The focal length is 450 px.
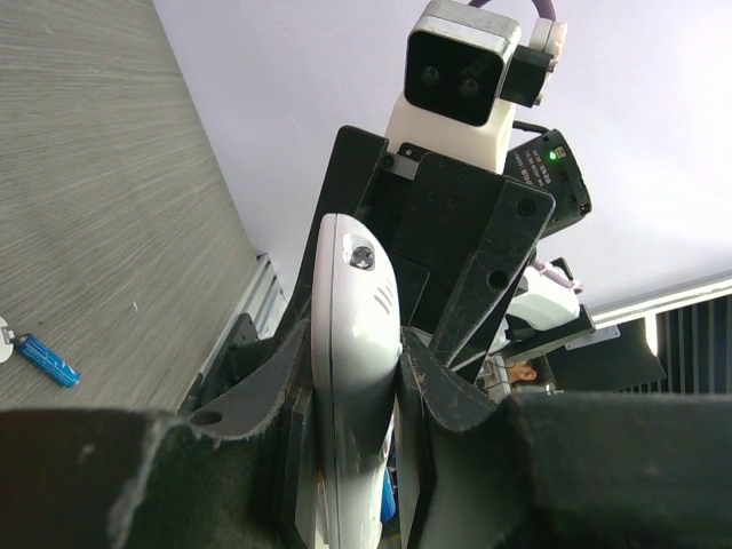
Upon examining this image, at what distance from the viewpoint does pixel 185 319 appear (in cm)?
44.7

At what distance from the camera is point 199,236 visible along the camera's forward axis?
0.538 metres

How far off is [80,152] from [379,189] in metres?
0.279

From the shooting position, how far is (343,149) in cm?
19.7

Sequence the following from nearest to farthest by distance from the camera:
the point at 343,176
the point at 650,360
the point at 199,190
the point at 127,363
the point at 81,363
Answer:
the point at 343,176
the point at 81,363
the point at 127,363
the point at 199,190
the point at 650,360

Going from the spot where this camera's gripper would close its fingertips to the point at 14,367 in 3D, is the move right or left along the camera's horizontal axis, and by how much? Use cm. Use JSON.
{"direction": "left", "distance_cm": 19.2}

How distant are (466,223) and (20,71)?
33.4cm

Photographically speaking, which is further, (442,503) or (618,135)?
(618,135)

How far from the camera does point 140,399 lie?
34.3 centimetres

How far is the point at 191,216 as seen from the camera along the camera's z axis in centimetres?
53.1

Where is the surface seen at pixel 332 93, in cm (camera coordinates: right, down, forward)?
(-5.3, -27.8, 67.8)

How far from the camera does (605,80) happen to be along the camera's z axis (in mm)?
691

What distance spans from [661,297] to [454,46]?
846mm

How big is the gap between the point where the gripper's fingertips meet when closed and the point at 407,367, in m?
0.050

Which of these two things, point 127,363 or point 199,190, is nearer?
point 127,363

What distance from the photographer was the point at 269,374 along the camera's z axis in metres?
0.097

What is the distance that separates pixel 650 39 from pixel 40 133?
79.1 cm

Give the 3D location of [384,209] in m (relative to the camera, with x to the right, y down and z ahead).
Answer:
(0.009, -0.032, 0.217)

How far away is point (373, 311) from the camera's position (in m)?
0.093

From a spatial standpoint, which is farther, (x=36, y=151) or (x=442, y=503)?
(x=36, y=151)

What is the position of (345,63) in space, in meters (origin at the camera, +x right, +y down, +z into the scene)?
(-0.031, -0.317, 0.665)

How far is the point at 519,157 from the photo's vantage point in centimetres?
26.0

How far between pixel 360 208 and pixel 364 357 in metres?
0.115

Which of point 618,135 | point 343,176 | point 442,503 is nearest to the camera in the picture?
point 442,503

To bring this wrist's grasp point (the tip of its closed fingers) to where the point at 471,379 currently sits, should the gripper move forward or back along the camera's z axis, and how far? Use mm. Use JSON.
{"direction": "forward", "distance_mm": 58}

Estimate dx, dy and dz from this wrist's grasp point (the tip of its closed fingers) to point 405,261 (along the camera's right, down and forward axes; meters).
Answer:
(0.021, -0.025, 0.061)

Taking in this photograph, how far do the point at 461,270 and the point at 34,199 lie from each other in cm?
28.6
